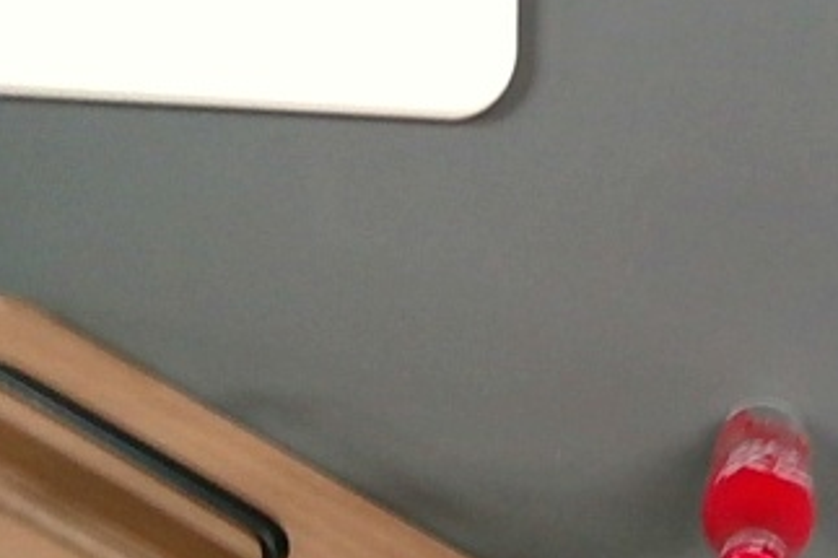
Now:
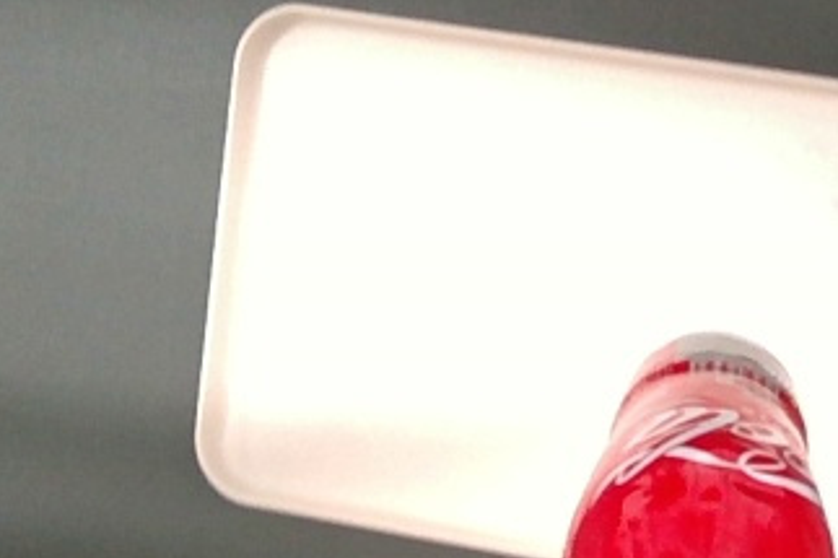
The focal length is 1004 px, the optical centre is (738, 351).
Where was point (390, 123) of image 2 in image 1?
out of view
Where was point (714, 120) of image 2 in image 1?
out of view
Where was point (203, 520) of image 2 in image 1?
out of view
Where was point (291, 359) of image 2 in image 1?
out of view
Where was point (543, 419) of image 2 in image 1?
out of view
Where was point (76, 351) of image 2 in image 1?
out of view
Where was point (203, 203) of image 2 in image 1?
out of view
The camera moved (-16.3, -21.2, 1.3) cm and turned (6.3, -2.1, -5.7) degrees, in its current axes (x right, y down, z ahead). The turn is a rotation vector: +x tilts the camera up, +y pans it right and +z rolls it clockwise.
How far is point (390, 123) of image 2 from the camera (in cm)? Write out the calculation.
Same point in image 1: out of view, so can't triangulate
Estimated depth ≈ 52.7 cm
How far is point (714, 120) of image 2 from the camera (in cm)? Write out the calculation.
Same point in image 1: out of view, so can't triangulate
Estimated depth ≈ 51.5 cm
